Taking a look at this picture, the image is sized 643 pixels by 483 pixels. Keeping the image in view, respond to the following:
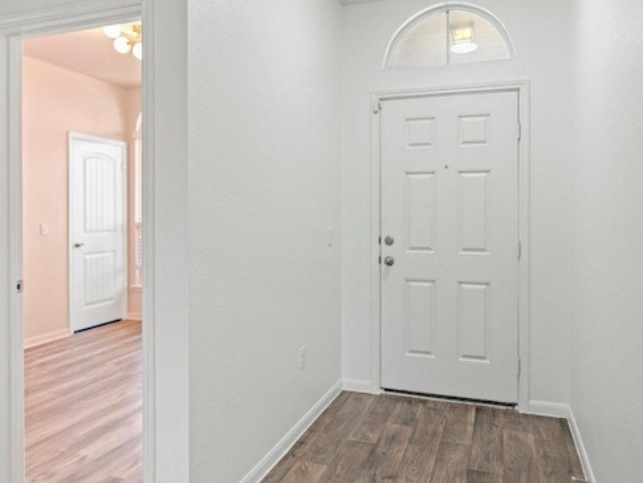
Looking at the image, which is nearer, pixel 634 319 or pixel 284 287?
pixel 634 319

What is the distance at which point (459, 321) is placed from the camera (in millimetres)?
3282

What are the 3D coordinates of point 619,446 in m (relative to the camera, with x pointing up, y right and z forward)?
(-0.70, 1.02, 1.69)

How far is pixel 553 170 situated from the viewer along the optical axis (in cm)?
301

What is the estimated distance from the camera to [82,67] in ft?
16.4

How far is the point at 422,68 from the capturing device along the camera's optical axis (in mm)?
3260

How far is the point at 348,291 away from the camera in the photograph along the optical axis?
3.53 m

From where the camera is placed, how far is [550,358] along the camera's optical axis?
3067 millimetres

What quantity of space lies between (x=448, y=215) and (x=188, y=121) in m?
2.00

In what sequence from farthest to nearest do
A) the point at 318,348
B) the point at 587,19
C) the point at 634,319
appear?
1. the point at 318,348
2. the point at 587,19
3. the point at 634,319

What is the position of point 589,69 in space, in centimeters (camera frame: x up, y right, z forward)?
(82, 127, 227)

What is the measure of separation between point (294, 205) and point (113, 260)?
377 centimetres

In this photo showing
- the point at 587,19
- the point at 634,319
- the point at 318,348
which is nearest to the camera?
the point at 634,319

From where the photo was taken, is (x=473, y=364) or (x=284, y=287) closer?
(x=284, y=287)

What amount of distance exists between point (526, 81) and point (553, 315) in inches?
58.0

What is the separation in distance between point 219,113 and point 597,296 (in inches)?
69.6

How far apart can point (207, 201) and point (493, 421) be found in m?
2.21

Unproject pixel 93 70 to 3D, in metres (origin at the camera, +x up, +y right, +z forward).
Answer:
(1.77, -2.36, 5.13)

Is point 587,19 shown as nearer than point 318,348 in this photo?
Yes

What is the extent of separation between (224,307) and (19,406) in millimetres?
1050

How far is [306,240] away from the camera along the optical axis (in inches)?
116

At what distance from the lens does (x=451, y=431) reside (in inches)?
112

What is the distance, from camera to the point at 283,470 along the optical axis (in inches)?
96.6
